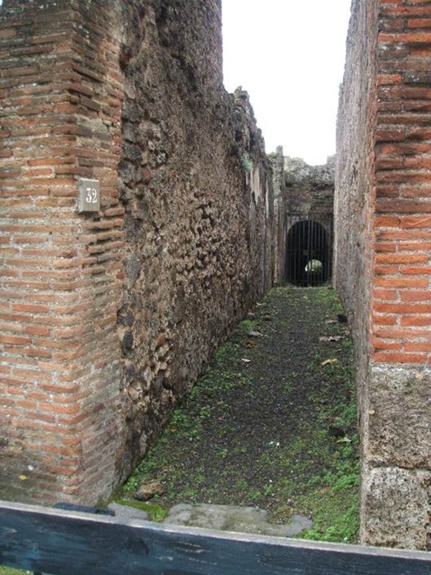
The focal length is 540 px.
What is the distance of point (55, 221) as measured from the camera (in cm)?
309

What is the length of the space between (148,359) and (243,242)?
5.46 metres

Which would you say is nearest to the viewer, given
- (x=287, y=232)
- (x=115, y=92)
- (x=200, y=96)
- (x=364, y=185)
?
(x=115, y=92)

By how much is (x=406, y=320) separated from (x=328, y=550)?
179 centimetres

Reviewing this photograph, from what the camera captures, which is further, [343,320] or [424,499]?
[343,320]

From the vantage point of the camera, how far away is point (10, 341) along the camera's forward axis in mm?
3242

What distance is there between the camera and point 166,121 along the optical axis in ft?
15.8

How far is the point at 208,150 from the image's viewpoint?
6578 millimetres

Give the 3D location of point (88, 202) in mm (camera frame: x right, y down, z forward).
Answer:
(-755, -504, 3195)

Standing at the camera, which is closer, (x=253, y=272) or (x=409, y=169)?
(x=409, y=169)

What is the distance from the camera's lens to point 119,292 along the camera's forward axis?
3715 mm

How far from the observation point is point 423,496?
112 inches

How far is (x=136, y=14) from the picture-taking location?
3971 mm

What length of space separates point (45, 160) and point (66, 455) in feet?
5.66

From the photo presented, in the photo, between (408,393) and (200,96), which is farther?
(200,96)

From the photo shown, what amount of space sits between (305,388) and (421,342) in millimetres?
3016

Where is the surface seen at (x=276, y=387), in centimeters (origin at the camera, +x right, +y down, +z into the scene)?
(67, 109, 584)

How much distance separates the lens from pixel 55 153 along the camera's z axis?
3.06 metres

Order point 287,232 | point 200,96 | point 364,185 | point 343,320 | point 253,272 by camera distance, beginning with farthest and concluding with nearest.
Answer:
point 287,232, point 253,272, point 343,320, point 200,96, point 364,185

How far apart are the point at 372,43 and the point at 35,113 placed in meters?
2.10

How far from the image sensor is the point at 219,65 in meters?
7.37

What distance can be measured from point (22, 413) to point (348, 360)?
14.2 ft

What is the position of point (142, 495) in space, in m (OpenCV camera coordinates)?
(-0.51, 1.45, 3.72)
